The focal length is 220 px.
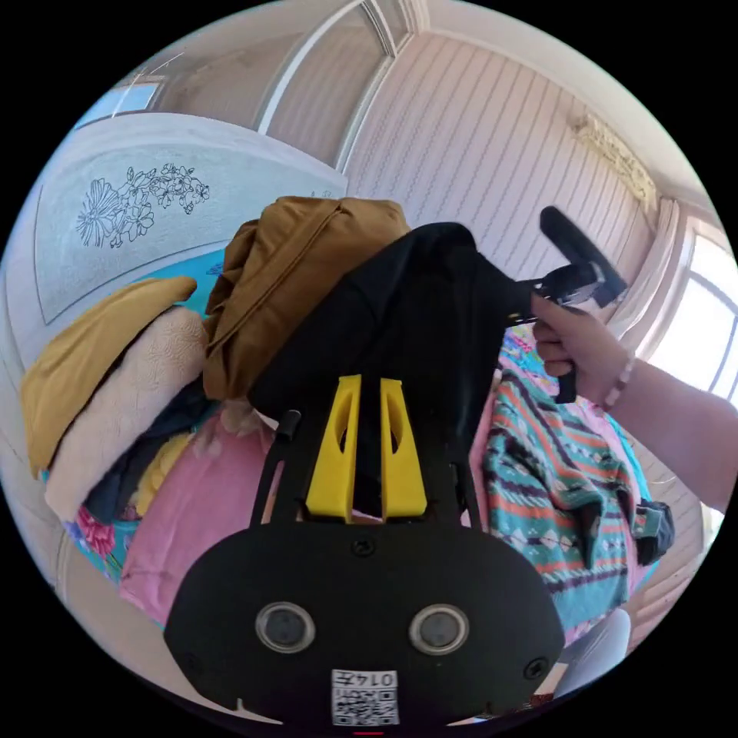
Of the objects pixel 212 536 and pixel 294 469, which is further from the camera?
pixel 212 536

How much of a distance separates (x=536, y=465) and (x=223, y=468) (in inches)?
22.14

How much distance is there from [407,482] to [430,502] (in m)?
0.011

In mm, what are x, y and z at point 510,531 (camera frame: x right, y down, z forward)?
(221, 247, 252)

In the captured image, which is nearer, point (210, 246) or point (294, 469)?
point (294, 469)

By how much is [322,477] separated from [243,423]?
253 millimetres

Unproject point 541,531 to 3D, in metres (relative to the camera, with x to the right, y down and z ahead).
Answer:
(0.307, 0.280, 0.258)

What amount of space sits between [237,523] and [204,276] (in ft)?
2.180

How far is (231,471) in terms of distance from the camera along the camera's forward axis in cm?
21.8

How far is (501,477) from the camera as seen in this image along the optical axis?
33.1 cm

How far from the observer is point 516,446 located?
14.93 inches

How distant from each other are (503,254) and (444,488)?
1884mm

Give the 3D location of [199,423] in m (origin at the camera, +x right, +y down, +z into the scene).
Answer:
(-0.240, 0.063, 0.238)

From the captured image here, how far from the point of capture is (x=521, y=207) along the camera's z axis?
3.519 ft

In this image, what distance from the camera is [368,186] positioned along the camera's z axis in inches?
47.29

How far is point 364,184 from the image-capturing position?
1.197 meters

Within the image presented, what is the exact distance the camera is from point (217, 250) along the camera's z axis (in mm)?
597

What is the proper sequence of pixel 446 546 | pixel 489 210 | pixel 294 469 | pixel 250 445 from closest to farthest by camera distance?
pixel 446 546 < pixel 294 469 < pixel 250 445 < pixel 489 210

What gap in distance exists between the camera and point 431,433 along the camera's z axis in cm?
8.6

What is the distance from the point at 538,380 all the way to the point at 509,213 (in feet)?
4.378

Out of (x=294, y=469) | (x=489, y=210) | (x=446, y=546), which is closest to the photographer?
(x=446, y=546)

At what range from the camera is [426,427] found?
8.9 cm
